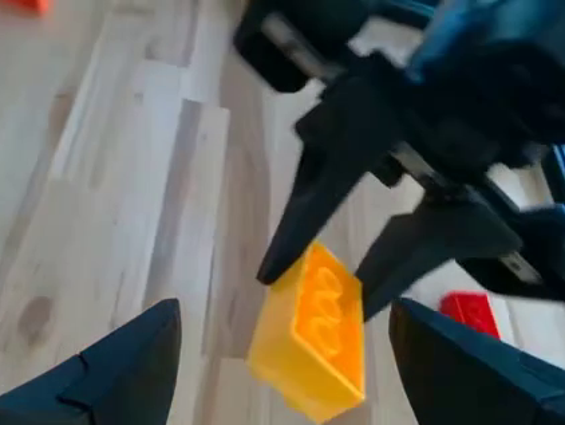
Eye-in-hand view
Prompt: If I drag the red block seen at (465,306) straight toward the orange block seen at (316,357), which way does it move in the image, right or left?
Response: left

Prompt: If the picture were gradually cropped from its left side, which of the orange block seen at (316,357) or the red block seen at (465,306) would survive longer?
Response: the red block

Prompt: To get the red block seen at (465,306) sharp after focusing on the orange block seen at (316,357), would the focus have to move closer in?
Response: no

